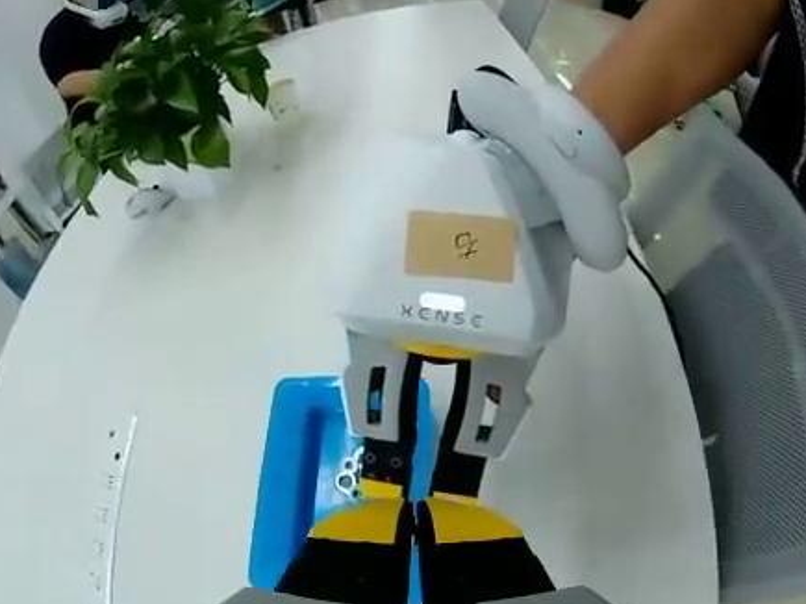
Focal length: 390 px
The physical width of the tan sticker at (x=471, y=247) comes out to 1.4 cm.
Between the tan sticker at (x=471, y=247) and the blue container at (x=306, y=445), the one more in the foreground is the tan sticker.
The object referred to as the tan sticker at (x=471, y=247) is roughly 2.5 cm long.
